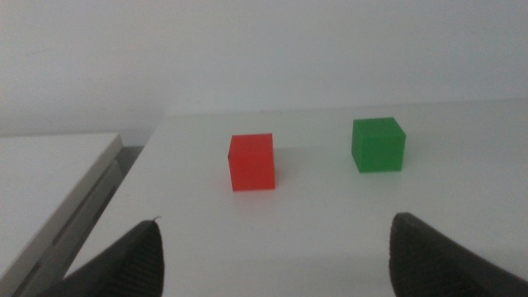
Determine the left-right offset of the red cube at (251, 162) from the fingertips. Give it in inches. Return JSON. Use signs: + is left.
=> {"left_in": 0.7}
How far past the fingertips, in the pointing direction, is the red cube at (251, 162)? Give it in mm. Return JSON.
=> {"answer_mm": 289}
